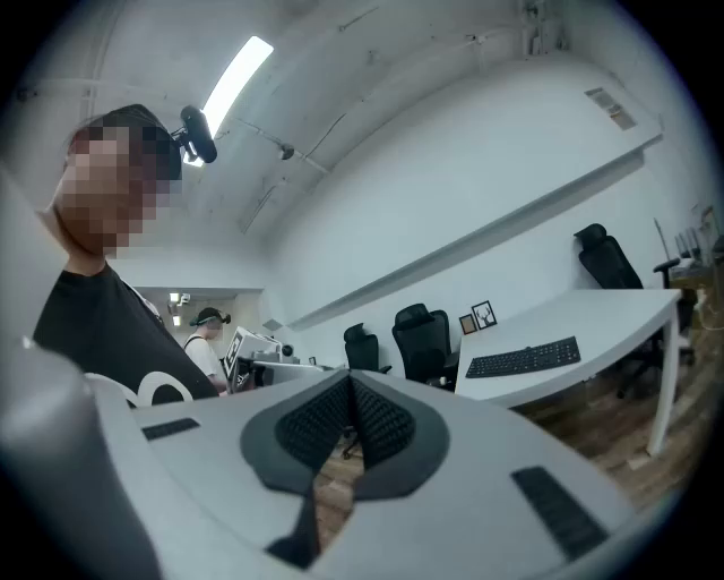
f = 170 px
From this vantage point, how far off is point (353, 270)? about 1.75 meters
Which of point (398, 246) or point (212, 282) is the shorter distance from the camera? point (398, 246)
Estimate the true distance between point (274, 295) and point (353, 270). about 1.52 meters
Roughly how far is point (390, 357) from point (398, 246) in the actual scene? about 1.08 meters
